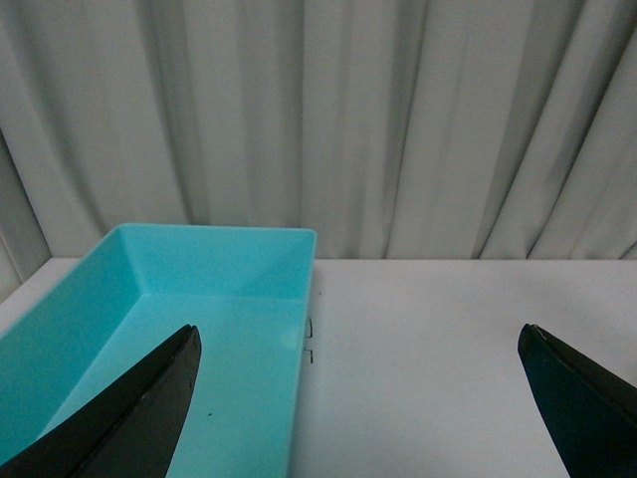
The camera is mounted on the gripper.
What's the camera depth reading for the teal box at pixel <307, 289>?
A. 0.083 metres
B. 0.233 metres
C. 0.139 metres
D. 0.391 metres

D

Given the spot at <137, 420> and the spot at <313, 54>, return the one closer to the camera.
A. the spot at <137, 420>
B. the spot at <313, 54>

A

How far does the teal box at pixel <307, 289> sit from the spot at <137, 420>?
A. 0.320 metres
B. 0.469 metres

A

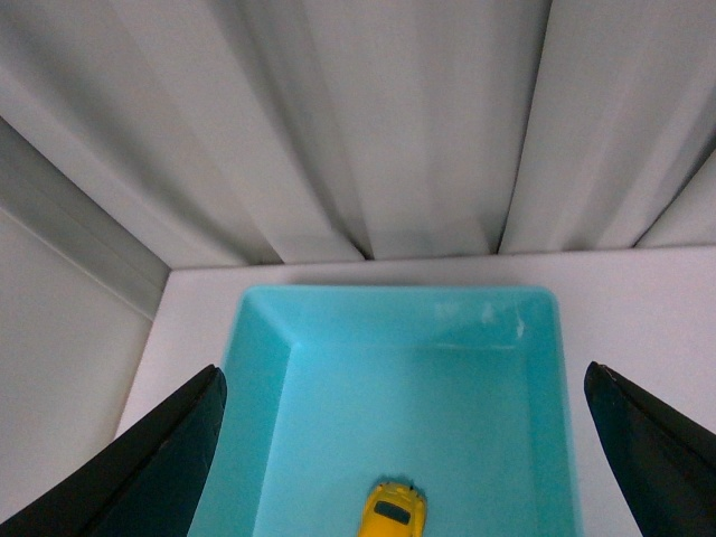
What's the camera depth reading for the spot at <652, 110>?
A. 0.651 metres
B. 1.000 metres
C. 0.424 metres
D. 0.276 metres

D

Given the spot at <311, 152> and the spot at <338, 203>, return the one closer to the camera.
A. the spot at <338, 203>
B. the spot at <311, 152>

B

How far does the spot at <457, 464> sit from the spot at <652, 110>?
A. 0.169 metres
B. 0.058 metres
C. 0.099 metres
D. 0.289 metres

D

